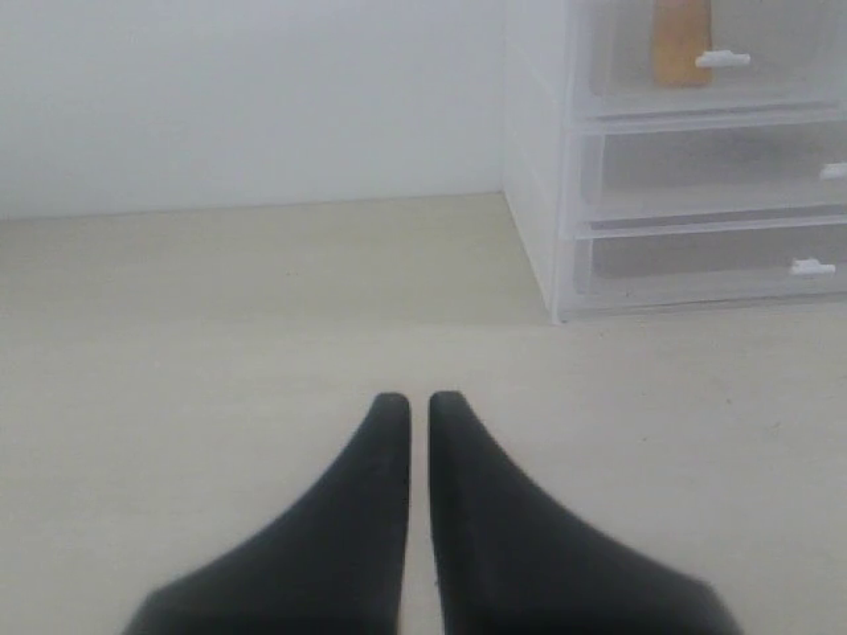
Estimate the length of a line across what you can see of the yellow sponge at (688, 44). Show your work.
True size: about 3.4 cm
Edges: (653, 44), (711, 44)
Size in the image = 711 - 653 = 58 px
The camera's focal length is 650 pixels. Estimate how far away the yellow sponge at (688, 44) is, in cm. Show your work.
Distance from the camera = focal length * true size / size in the image = 650 * 3.4 / 58 = 38.1 cm
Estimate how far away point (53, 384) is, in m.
0.44
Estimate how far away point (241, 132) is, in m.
0.65
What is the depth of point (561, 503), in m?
0.34
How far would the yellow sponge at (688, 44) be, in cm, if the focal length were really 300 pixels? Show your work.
Distance from the camera = focal length * true size / size in the image = 300 * 3.4 / 58 = 17.6 cm
